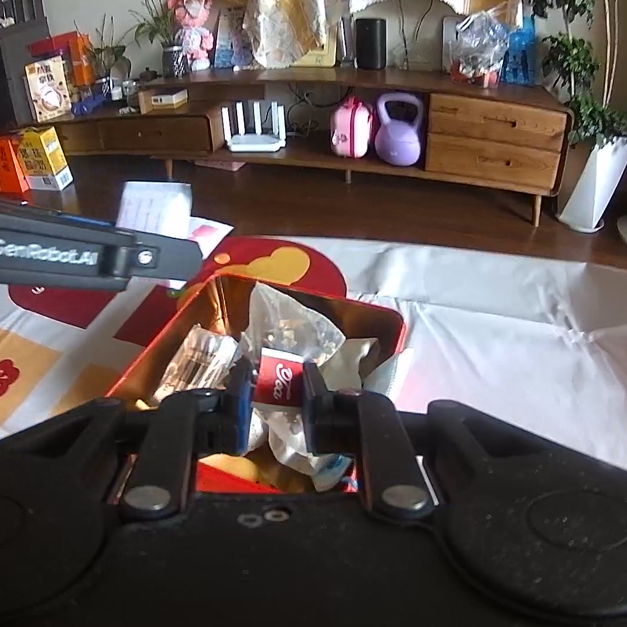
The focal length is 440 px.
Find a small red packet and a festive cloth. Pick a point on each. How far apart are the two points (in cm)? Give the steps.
Small red packet: at (280, 381), depth ~ 12.9 cm
Festive cloth: at (522, 305), depth ~ 42.2 cm
Offset across the image ~ 26.5 cm
Depth offset = 42.2 - 12.9 = 29.3 cm
Total distance = sqrt(offset across the image**2 + depth offset**2) = sqrt(26.5**2 + 29.3**2) = 39.5 cm
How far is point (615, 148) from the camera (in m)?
1.163
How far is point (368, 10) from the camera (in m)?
1.485
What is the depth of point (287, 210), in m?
1.648
